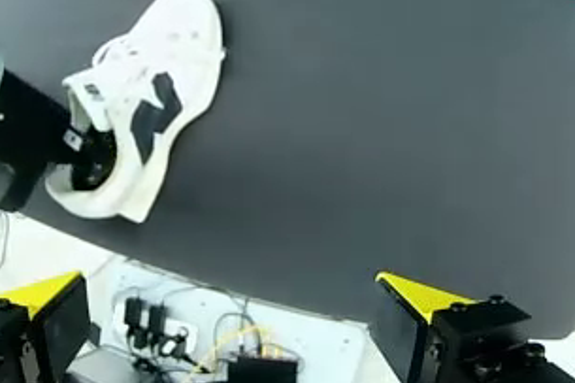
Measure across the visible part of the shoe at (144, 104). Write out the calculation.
Physical size ≈ 12.4 cm
Opposite edges: (85, 71), (183, 127)
Size in the image = √((183 − 85)² + (127 − 71)²) = 113 px
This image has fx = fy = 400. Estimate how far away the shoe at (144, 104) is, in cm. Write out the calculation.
Distance from the camera = focal length × physical size ÷ size in the image = 400 × 12.4 ÷ 113 = 43.9 cm
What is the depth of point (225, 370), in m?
1.02
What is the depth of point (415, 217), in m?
0.37
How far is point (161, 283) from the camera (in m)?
1.13
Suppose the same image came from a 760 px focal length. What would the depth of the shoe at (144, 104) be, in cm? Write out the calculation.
Distance from the camera = focal length × physical size ÷ size in the image = 760 × 12.4 ÷ 113 = 83.4 cm
